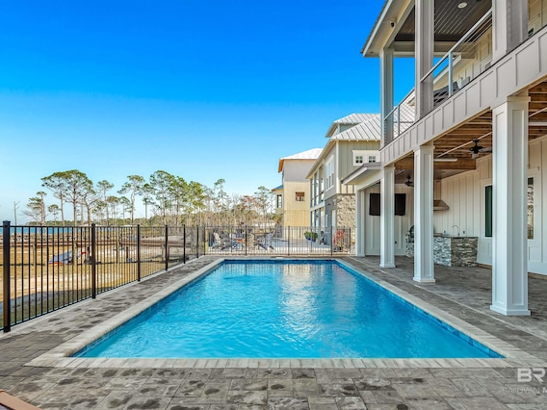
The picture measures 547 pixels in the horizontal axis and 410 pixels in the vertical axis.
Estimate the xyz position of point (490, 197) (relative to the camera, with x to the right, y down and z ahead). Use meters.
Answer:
(6.19, -0.20, 9.00)

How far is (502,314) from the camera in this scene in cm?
447

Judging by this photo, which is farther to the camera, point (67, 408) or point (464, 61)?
point (464, 61)

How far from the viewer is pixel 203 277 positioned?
8959 mm

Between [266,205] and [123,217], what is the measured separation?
24630 millimetres

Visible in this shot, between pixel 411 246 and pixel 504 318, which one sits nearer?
pixel 504 318

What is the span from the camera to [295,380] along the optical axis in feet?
8.71

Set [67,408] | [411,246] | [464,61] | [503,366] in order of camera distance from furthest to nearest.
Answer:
[411,246] > [464,61] > [503,366] > [67,408]

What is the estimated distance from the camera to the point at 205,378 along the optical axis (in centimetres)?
268

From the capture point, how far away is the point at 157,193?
39961mm

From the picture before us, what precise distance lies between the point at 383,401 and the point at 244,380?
111cm

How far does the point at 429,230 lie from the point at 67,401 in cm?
691

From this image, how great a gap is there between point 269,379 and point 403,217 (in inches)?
453

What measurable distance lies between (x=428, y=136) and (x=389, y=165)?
8.67 ft

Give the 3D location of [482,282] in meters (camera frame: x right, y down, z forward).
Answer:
(4.65, 1.72, 7.01)

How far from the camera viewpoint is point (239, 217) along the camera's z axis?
138 feet

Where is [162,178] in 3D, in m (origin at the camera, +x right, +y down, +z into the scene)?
(-13.49, -3.20, 38.21)

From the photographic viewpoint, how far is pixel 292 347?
428cm

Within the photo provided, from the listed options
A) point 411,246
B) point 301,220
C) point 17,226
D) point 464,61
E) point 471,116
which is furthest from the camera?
point 301,220

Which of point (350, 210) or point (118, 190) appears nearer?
point (350, 210)

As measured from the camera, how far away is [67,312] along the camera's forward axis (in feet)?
15.5

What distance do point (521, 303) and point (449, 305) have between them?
959 mm

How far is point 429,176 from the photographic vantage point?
23.1ft
